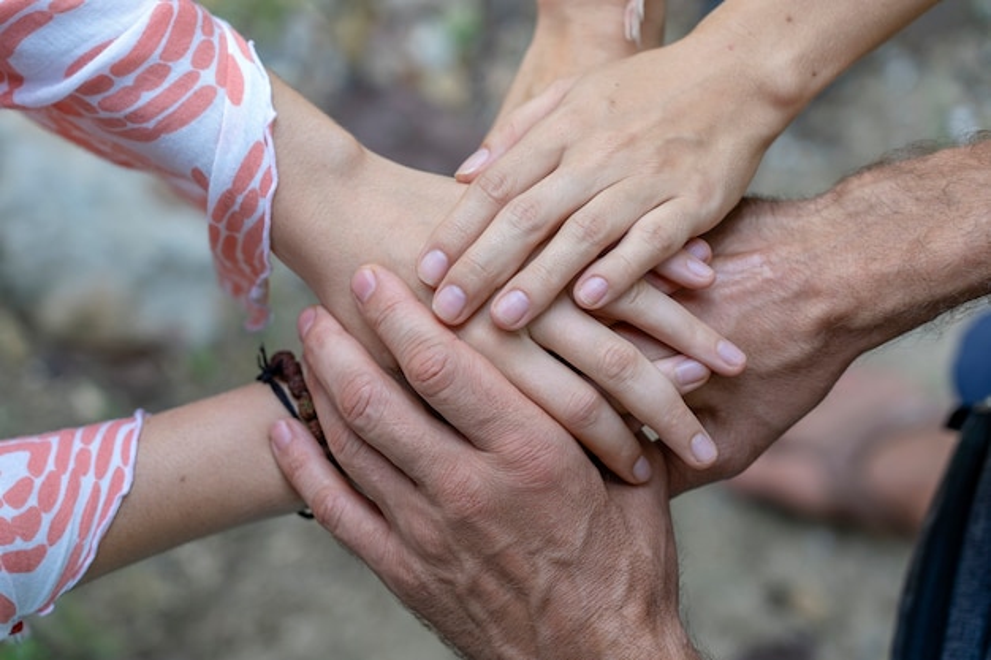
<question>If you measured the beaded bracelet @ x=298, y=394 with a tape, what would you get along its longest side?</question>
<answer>Around 63 mm, longest side.</answer>
